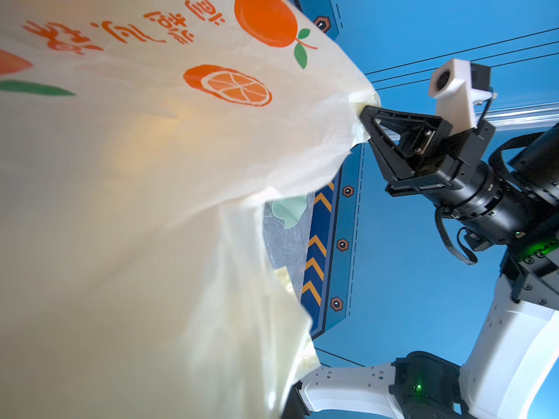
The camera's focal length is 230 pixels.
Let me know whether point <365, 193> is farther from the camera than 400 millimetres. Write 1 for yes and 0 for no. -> 1
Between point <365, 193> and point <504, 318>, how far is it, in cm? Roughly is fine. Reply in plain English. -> From point <504, 318> to point <365, 193> it is 67 centimetres.
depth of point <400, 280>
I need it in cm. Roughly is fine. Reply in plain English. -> In this image, the depth of point <400, 280> is roughly 80 centimetres.
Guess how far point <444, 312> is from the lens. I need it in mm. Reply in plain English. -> Measured from the camera, point <444, 312> is 726 millimetres away.
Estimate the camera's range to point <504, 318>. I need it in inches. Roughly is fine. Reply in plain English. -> The camera is separated from point <504, 318> by 11 inches.
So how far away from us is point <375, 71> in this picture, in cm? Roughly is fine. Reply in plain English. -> From the viewpoint of this photo, point <375, 71> is 66 centimetres away.
